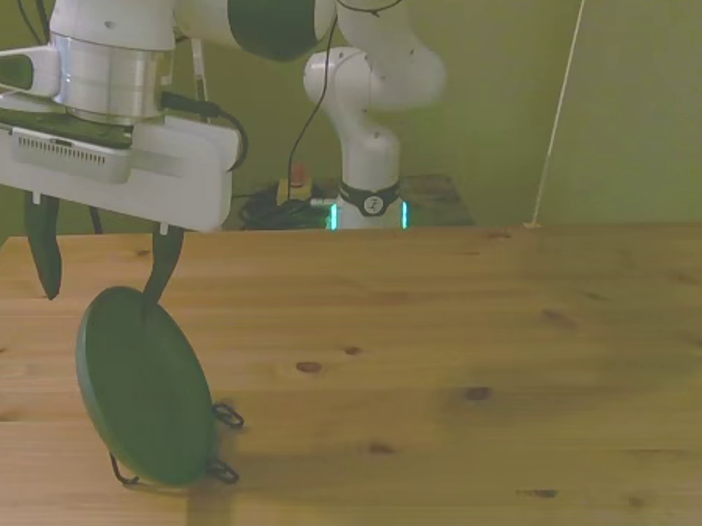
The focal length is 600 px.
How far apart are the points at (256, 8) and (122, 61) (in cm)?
10.2
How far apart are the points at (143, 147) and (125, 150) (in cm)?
1.5
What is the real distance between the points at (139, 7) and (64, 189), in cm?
15.2
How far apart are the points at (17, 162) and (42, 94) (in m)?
0.07
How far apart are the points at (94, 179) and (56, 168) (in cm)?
3.1
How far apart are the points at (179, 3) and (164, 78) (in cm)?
6.7
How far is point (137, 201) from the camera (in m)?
0.46
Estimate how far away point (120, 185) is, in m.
0.46
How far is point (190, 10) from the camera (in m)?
0.45
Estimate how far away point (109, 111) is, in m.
0.41
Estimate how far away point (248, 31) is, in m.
0.44
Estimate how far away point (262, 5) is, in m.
0.42
